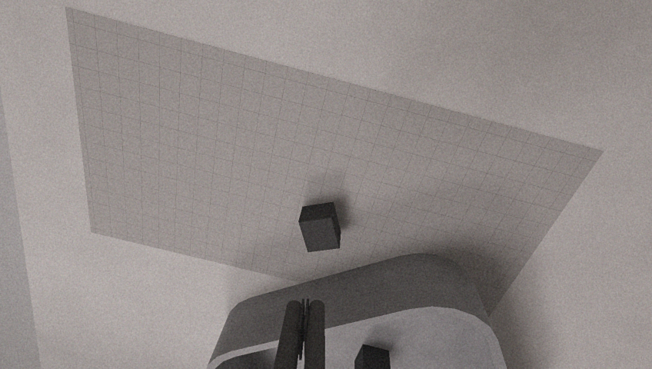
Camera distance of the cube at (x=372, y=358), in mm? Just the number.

369

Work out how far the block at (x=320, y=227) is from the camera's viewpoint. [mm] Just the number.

284

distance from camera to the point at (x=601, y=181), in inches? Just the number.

10.8

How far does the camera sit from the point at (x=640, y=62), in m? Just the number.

0.231

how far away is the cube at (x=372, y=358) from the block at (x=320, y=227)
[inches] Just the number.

7.3

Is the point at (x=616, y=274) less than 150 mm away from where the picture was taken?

No.

